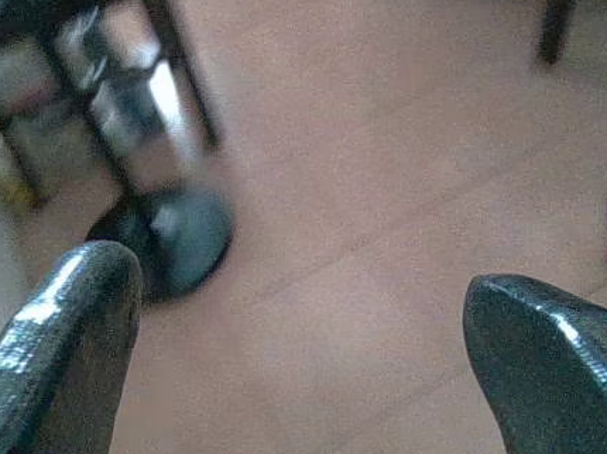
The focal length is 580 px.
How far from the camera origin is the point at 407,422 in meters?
0.821

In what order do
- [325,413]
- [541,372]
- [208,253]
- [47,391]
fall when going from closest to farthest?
[47,391] → [541,372] → [325,413] → [208,253]

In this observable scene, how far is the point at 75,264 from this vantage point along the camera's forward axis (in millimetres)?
85

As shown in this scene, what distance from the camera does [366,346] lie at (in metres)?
0.891

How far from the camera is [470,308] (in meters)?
0.105

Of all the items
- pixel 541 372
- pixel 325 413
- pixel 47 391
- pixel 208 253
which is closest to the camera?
pixel 47 391

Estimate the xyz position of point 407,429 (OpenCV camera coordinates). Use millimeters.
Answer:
(146, 288, 814)

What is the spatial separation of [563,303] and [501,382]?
0.78 inches

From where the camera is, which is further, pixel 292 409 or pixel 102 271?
pixel 292 409

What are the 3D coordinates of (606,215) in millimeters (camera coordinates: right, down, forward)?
(499, -19, 978)

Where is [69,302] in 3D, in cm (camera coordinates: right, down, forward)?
(-3.1, 1.0, 7.4)

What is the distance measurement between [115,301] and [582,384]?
0.065 meters

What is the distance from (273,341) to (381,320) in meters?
0.175

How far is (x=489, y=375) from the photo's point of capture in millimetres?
99

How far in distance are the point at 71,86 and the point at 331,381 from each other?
1.898 feet

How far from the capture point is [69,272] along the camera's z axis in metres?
0.082

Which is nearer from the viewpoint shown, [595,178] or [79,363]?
[79,363]

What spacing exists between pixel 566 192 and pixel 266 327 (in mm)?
567

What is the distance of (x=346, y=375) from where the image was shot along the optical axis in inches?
34.14

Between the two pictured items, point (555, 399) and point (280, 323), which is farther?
point (280, 323)

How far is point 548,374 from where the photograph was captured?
0.258 feet

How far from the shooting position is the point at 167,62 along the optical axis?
1.076m
